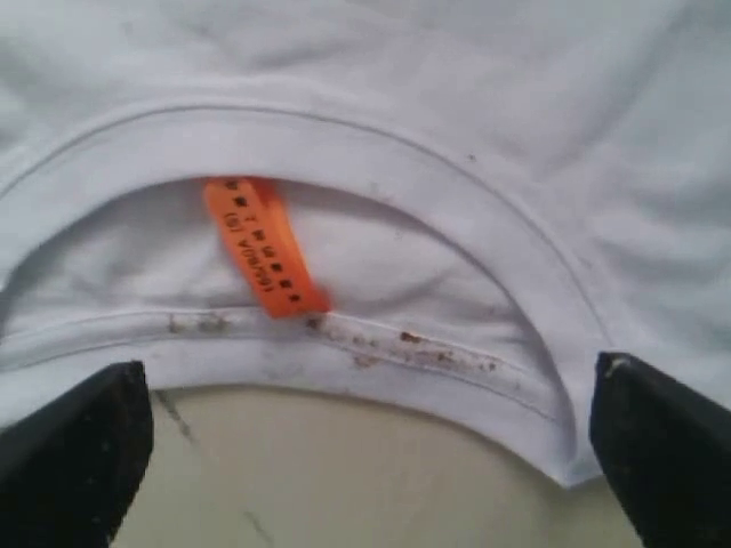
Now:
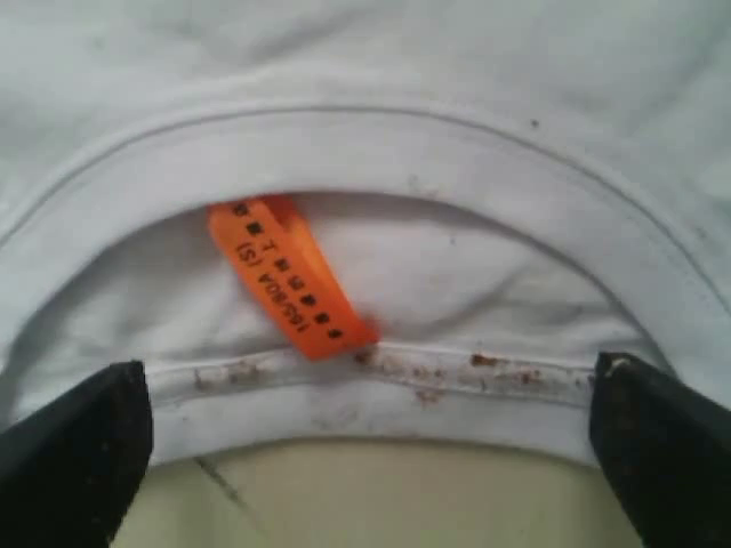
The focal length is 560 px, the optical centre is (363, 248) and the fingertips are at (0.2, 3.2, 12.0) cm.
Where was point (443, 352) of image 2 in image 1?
[379, 326]
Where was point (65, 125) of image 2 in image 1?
[92, 90]
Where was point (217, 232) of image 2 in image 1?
[209, 199]
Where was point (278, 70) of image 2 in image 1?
[276, 79]
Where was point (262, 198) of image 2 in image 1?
[250, 178]
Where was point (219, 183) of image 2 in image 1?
[217, 160]
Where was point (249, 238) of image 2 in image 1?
[235, 208]
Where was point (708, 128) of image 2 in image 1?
[600, 184]
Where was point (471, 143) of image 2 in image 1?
[422, 164]
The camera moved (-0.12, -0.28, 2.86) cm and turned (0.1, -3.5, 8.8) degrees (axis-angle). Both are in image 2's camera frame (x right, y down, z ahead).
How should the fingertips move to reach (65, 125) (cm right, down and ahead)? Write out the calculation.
Match in image 1: (92, 90)
Lens distortion: small
With the camera's turn undone = (92, 90) rotated by (-0.1, 3.5, -8.8) degrees = (113, 135)
Parallax in x = 113 - 65 = 48 px
Pixels from centre = 113 - 363 = -250 px
Depth = (focal length * move right - pixels from centre * move ahead) / parallax = (560 * (-0.12) - (-250) * 2.86) / 48 = (-67.2 - (-715)) / 48 = 647.8 / 48 = 13.5 cm
Right of the camera = (x - centre x) * depth / focal length = (65 - 363) * 13.5 / 560 = -7.2 cm
Down from the camera = (y - centre y) * depth / focal length = (125 - 248) * 13.5 / 560 = -3.0 cm
Offset = (right, down, depth) - fingertips = (-7.2, -3.0, 13.5) - (0.2, 3.2, 12.0) = (-7.4, -6.2, 1.5) cm
If I closed now, would that point be between the fingertips? no
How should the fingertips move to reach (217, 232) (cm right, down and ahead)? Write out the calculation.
Match in image 1: (209, 199)
Lens distortion: small
With the camera's turn undone = (209, 199) rotated by (-0.1, 3.5, -8.8) degrees = (240, 222)
Parallax in x = 240 - 217 = 23 px
Pixels from centre = 240 - 363 = -123 px
Depth = (focal length * move right - pixels from centre * move ahead) / parallax = (560 * (-0.12) - (-123) * 2.86) / 23 = (-67.2 - (-351.78)) / 23 = 284.58 / 23 = 12.4 cm
Right of the camera = (x - centre x) * depth / focal length = (217 - 363) * 12.4 / 560 = -3.2 cm
Down from the camera = (y - centre y) * depth / focal length = (232 - 248) * 12.4 / 560 = -0.4 cm
Offset = (right, down, depth) - fingertips = (-3.2, -0.4, 12.4) - (0.2, 3.2, 12.0) = (-3.4, -3.6, 0.4) cm
If I closed now, would that point be between the fingertips? no
